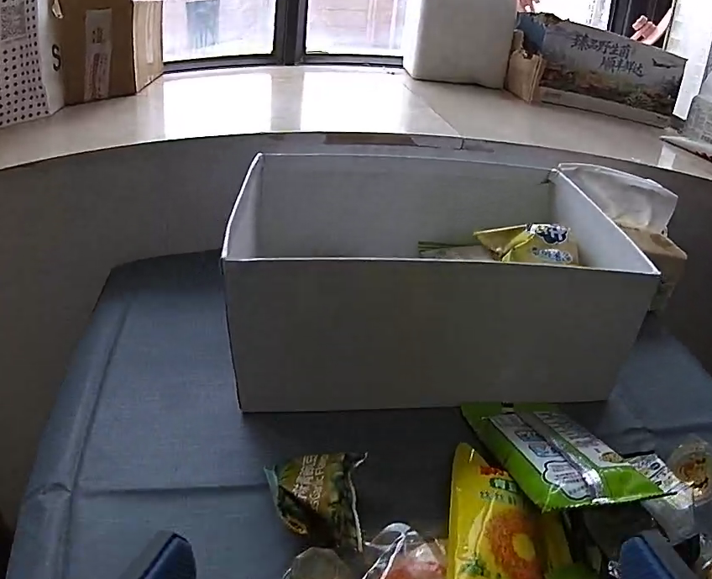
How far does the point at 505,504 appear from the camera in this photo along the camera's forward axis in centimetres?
25.5

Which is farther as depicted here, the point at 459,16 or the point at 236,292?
the point at 459,16

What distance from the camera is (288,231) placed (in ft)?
1.629

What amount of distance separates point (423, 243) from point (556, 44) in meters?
0.503

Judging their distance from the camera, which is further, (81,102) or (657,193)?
(81,102)

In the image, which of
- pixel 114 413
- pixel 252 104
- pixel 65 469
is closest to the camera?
pixel 65 469

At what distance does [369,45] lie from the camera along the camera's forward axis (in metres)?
0.997

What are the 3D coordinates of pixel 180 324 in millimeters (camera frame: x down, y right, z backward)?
(27, -155, -437)

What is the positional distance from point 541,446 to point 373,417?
0.401 ft

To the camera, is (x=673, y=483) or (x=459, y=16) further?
(x=459, y=16)

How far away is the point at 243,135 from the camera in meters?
0.491

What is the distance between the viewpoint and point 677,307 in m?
0.673

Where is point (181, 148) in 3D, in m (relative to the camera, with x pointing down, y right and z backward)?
(-0.146, -0.174, -0.485)

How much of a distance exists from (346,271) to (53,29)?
2.337 ft

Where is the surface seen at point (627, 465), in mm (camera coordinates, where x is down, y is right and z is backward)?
(96, 155, -252)

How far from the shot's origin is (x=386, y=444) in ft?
1.087

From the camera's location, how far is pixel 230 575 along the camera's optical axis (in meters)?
0.245

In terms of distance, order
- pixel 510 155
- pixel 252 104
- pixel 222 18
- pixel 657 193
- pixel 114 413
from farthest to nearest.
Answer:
pixel 222 18
pixel 252 104
pixel 510 155
pixel 657 193
pixel 114 413

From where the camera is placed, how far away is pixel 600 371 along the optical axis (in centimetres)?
35.4

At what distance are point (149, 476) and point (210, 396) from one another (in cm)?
8.1

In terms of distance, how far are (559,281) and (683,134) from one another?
0.712 m

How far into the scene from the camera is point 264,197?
1.563 feet

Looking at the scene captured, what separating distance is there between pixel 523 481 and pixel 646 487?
71mm
